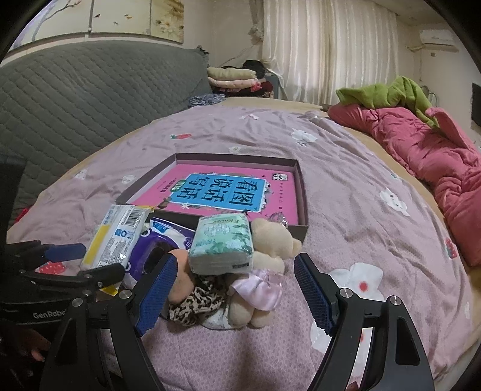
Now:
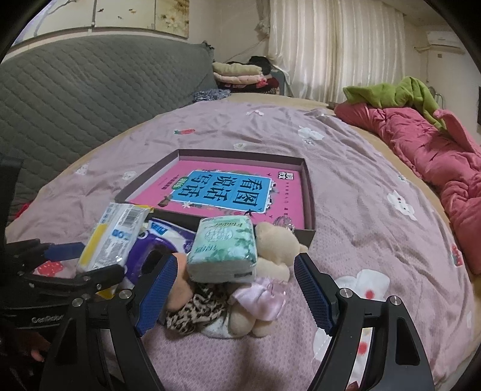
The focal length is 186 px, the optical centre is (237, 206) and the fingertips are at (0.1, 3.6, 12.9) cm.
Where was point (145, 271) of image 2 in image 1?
[147, 268]
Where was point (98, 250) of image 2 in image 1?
[102, 249]
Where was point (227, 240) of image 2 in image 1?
[225, 234]
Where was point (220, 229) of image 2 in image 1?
[218, 225]
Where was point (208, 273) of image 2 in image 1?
[208, 266]
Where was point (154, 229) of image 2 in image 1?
[156, 227]
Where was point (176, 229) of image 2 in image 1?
[176, 227]
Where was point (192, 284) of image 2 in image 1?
[193, 277]
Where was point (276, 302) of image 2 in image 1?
[273, 293]
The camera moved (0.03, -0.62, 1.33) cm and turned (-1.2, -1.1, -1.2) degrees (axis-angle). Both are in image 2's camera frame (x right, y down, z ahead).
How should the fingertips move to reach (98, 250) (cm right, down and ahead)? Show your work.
Same point in image 1: (102, 249)
Lens distortion: too large to triangulate
Depth ≈ 15.3 cm
Right of the camera ≈ -14.8 cm
Down from the camera ≈ 4.7 cm
Offset = (right, down, depth) − fingertips = (-14.8, 4.7, 15.3) − (0.1, 3.6, 12.9) = (-14.9, 1.1, 2.4) cm
Between the fingers? no
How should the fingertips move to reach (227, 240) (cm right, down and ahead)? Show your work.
Same point in image 1: (225, 234)
Lens distortion: small
Without the rotation = (225, 234) rotated by (1.2, 1.1, 1.2) degrees = (228, 230)
Shift in y = 230 − 240 = -10 px
Pixels from centre = 230 − 206 = 24 px
Depth = (focal length × move down − pixels from centre × move ahead) ÷ shift = (186 × (-0.62) − 24 × 1.33) ÷ (-10) = (-115.32 − 31.92) ÷ (-10) = -147.24 ÷ (-10) = 14.7 cm
Right of the camera = (x − centre x) × depth ÷ focal length = (227 − 237) × 14.7 ÷ 186 = -0.8 cm
Down from the camera = (y − centre y) × depth ÷ focal length = (240 − 206) × 14.7 ÷ 186 = 2.7 cm
Offset = (right, down, depth) − fingertips = (-0.8, 2.7, 14.7) − (0.1, 3.6, 12.9) = (-0.9, -0.9, 1.8) cm
Between the fingers? no
